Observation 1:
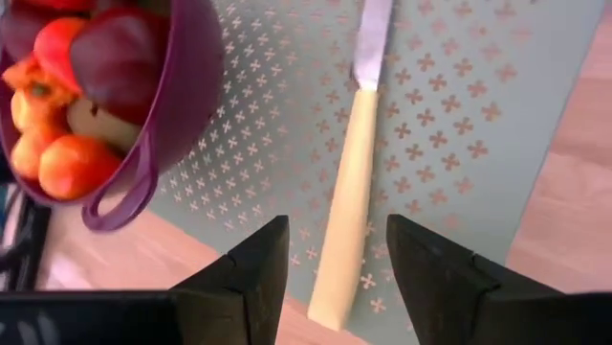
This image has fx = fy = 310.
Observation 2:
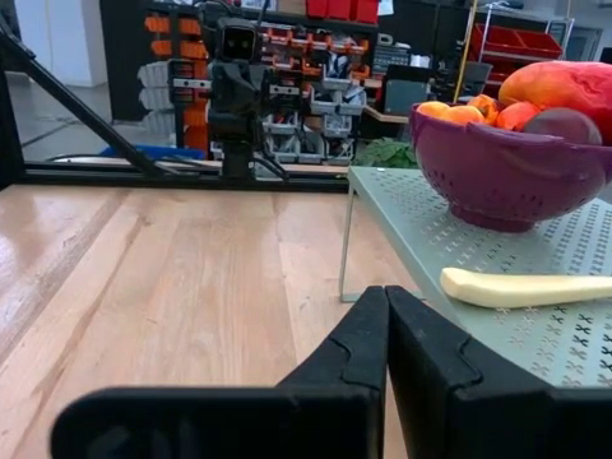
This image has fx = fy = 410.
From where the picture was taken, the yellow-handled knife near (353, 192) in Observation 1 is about 0.14 metres away.
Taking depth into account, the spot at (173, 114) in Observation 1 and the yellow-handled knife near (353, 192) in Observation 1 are 0.08 metres apart.
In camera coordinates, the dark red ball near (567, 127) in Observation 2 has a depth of 0.22 metres.
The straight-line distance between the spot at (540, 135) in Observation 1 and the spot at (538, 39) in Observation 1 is 0.04 metres.
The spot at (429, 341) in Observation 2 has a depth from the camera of 0.07 metres.
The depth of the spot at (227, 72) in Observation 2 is 0.54 metres.
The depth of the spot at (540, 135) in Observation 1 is 0.12 metres.
